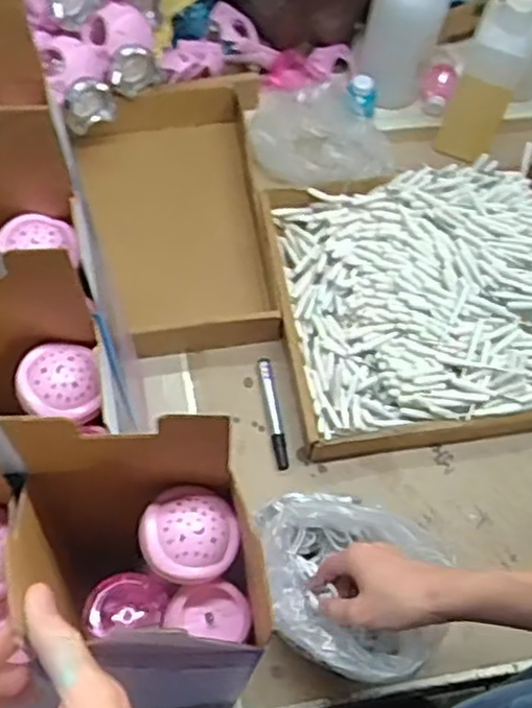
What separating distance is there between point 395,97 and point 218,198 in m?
0.294

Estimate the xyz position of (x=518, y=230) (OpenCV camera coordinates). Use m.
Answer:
(0.305, -0.148, 0.926)

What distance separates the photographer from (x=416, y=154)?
1052 millimetres

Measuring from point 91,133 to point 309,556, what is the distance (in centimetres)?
63.3

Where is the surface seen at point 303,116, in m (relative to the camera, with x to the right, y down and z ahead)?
(0.050, -0.315, 1.034)

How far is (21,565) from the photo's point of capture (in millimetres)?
340

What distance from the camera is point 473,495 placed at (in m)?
0.843

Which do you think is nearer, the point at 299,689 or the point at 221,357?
the point at 299,689

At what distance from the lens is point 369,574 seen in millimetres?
620

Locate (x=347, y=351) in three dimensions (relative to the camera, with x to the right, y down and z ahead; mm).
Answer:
(95, -2, 884)

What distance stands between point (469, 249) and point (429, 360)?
156mm

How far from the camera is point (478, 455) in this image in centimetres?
86.9

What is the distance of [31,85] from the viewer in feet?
1.786

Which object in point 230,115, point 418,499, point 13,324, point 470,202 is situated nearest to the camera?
point 13,324

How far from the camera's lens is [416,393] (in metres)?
0.833

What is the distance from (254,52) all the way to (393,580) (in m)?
0.758

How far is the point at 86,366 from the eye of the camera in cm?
45.5

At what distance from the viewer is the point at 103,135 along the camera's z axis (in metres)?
1.031

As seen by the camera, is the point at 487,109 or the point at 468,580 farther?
the point at 487,109

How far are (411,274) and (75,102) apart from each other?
452 millimetres

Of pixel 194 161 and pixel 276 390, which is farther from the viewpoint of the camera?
pixel 194 161

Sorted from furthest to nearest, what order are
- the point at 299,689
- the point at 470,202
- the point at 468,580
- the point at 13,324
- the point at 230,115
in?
the point at 230,115 > the point at 470,202 > the point at 299,689 > the point at 468,580 > the point at 13,324

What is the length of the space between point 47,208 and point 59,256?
0.415ft
